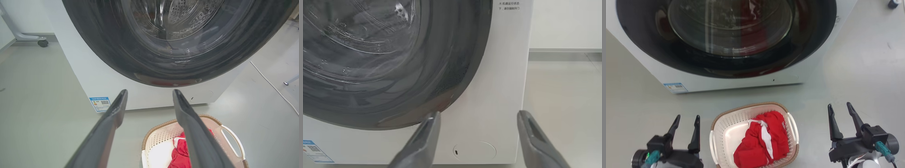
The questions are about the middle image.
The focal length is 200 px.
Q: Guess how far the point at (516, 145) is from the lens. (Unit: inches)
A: roughly 19.0 in
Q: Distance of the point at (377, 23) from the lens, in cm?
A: roughly 38.9 cm
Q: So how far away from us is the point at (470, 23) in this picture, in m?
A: roughly 0.300 m
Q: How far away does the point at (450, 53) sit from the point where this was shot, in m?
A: roughly 0.333 m
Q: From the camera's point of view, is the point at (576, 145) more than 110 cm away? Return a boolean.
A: false
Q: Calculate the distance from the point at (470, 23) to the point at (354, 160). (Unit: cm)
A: roughly 53.4 cm
